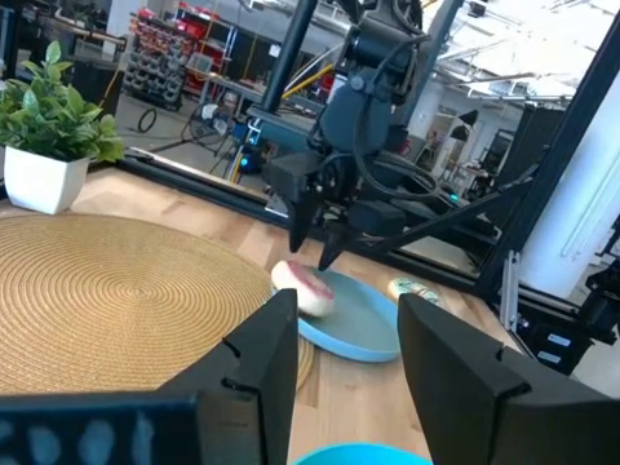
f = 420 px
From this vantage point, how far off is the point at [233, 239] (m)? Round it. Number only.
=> 0.6
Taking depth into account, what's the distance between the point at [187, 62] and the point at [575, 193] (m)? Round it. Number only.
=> 3.2
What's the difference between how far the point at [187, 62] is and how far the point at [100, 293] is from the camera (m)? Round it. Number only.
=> 3.3
